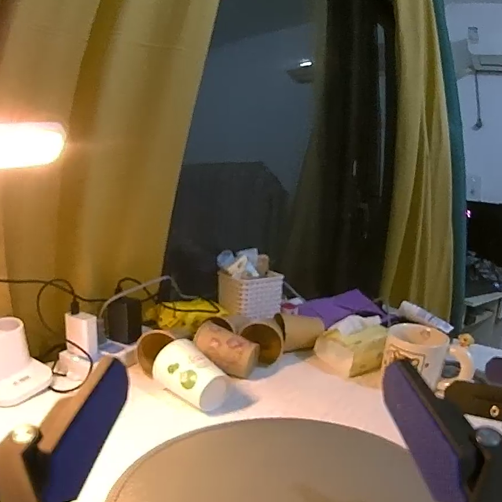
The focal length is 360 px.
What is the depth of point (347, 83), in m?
1.181
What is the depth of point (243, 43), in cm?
94.7
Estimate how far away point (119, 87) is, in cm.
43.8
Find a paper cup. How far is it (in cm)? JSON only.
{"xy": [179, 367], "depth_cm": 41.3}
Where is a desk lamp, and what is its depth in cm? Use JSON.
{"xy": [5, 367], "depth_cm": 36.2}
